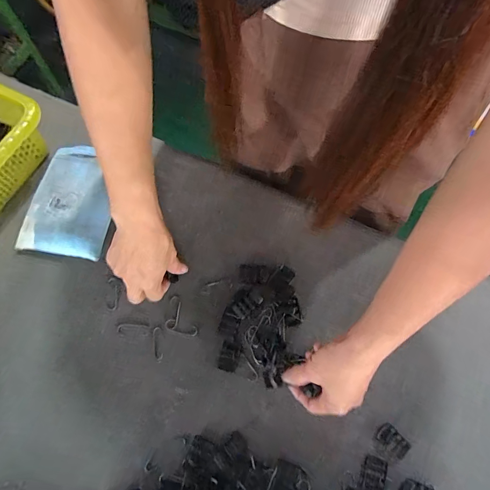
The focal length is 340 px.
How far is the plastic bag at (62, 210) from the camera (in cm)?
47.5
